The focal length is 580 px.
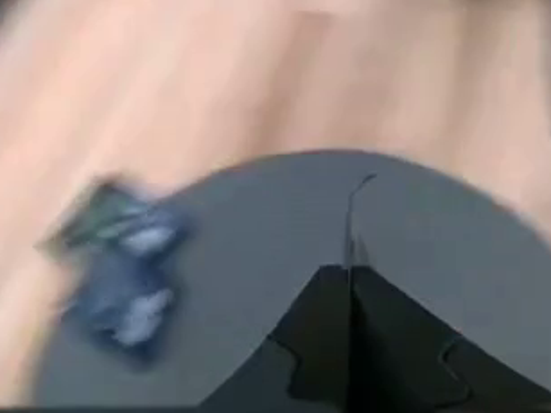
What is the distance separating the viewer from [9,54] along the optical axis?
1.573ft

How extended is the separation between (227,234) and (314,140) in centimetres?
9.8

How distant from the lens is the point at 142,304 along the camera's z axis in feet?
1.183

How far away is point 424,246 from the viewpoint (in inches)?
15.47

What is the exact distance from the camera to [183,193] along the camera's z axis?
0.417 meters

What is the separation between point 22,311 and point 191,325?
0.367 ft

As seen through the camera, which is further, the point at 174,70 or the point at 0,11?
the point at 0,11

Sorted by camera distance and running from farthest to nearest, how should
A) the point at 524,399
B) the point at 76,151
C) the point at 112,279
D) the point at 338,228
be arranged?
the point at 76,151 → the point at 338,228 → the point at 112,279 → the point at 524,399

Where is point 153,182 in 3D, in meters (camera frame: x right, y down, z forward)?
(-0.088, -0.018, 0.423)

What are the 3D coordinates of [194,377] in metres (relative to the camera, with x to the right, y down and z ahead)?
(-0.049, 0.105, 0.360)

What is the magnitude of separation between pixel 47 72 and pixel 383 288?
1.452 ft

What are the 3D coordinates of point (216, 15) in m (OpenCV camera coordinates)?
(-0.050, -0.162, 0.492)

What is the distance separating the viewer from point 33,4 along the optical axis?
503 mm

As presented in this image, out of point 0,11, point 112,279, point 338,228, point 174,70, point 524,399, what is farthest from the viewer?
point 0,11

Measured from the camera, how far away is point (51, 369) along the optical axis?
365 millimetres

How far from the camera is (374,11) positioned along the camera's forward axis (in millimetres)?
489

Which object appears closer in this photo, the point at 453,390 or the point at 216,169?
the point at 453,390

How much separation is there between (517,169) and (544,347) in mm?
129

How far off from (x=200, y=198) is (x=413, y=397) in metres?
0.357

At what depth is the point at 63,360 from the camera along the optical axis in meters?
0.368

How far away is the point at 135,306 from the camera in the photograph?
1.186 feet

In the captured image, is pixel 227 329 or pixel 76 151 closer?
pixel 227 329

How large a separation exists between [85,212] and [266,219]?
0.124 m
